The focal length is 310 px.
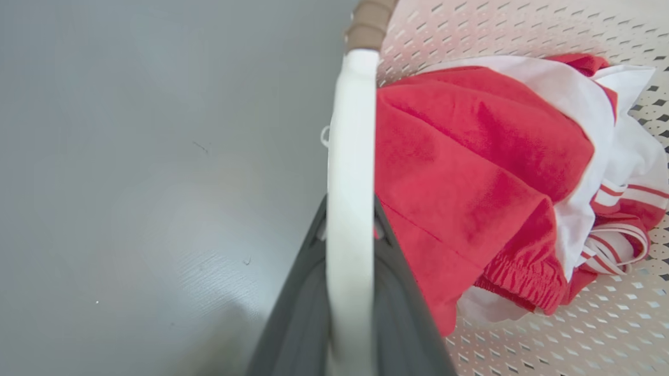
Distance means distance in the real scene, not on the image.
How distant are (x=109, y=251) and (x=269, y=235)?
162mm

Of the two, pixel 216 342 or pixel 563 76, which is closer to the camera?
pixel 563 76

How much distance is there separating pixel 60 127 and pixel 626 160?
49.0cm

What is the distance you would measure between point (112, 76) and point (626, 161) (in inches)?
17.75

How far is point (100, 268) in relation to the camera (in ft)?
1.040

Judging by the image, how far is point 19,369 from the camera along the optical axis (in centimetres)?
31.7

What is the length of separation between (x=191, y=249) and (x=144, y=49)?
0.685ft

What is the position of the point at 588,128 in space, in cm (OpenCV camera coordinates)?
(14.9, -3.5, 17.5)

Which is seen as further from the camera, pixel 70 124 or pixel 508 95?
pixel 70 124

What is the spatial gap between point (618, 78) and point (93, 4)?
45.3 centimetres

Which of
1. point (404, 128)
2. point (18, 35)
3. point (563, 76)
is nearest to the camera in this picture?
point (404, 128)

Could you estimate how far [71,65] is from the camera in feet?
0.964

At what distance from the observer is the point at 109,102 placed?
0.305 metres

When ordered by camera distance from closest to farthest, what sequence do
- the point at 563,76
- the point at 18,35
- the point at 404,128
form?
the point at 404,128, the point at 563,76, the point at 18,35

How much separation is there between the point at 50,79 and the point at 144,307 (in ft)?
0.813

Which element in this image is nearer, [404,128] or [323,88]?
[404,128]

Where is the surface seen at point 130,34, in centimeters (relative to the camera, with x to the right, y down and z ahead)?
(-19.9, -15.1, 29.9)

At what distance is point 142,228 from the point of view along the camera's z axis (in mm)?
324

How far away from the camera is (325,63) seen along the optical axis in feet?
1.100

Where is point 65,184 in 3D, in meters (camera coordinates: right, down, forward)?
(-0.263, -0.004, 0.301)

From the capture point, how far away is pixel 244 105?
331 mm

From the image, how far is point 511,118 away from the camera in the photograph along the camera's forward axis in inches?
6.23

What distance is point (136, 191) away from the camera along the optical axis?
1.048 ft
